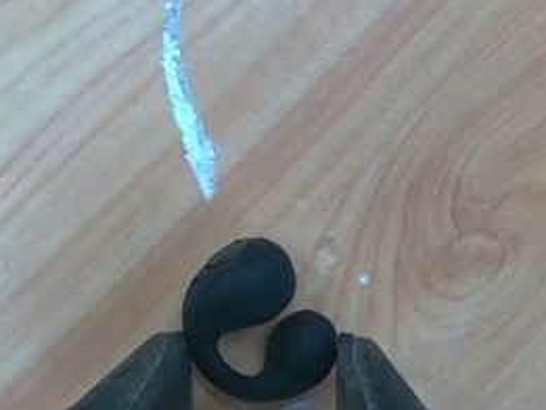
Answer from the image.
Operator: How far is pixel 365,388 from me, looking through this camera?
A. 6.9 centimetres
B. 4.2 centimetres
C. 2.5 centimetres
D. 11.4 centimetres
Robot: D
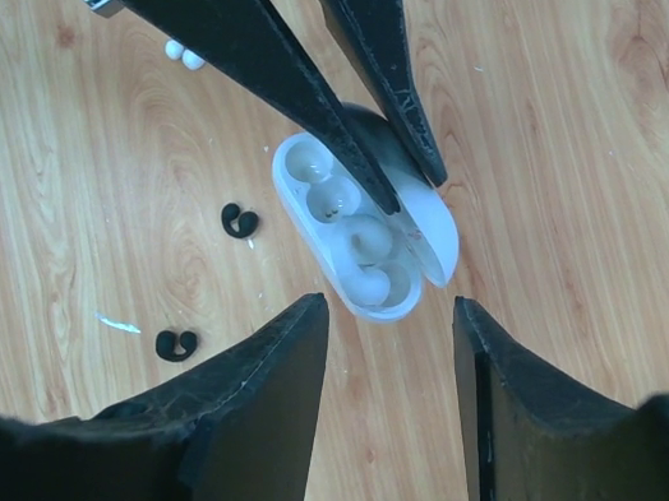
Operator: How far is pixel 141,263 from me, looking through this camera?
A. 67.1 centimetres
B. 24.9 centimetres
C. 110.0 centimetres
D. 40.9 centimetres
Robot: D
